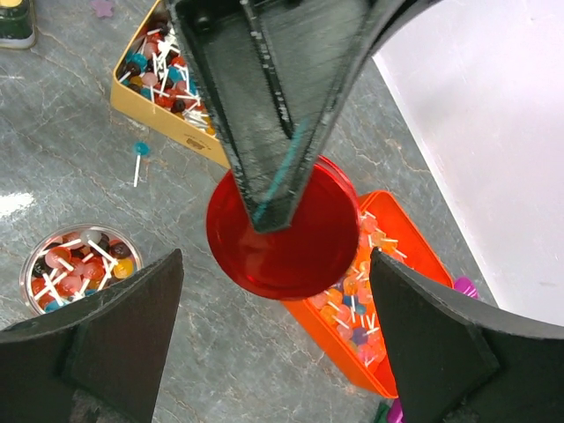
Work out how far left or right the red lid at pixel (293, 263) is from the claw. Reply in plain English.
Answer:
Should be 0.7 cm right.
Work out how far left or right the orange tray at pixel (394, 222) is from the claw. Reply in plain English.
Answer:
Should be 15.7 cm right.
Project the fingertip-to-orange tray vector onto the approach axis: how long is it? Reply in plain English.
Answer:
Still 20.9 cm.
